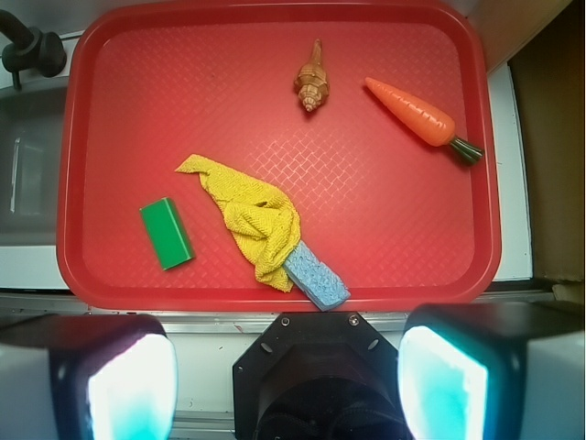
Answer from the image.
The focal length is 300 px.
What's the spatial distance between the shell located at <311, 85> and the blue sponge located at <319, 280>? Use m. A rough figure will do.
Close to 0.17 meters.
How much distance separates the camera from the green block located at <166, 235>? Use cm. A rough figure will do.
Roughly 27 centimeters.
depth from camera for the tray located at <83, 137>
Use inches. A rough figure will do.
11 inches, roughly.
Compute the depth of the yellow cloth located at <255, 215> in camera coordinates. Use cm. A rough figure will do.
Looks like 26 centimeters.
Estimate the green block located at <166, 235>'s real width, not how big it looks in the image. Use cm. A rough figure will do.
Maybe 3 centimeters.
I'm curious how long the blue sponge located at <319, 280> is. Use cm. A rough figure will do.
Somewhere around 6 centimeters.
